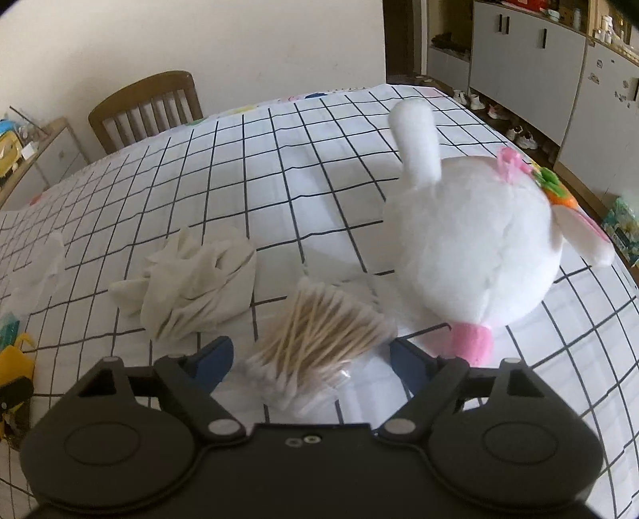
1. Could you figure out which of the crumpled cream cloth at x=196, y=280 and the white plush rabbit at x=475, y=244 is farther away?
the crumpled cream cloth
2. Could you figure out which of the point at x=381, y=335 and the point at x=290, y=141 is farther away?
the point at x=290, y=141
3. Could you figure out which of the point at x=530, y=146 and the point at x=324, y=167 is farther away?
the point at x=530, y=146
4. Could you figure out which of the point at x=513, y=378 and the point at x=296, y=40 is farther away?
the point at x=296, y=40
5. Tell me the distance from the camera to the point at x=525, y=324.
15.2 centimetres
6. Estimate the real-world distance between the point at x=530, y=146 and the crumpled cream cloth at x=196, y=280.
221.6 centimetres
